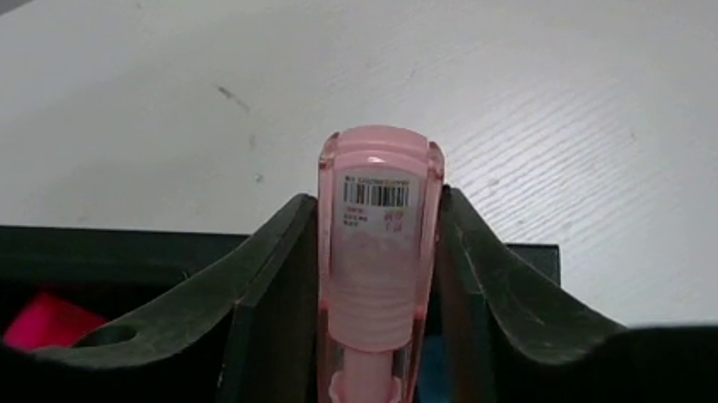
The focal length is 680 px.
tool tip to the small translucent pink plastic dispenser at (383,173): 1.4cm
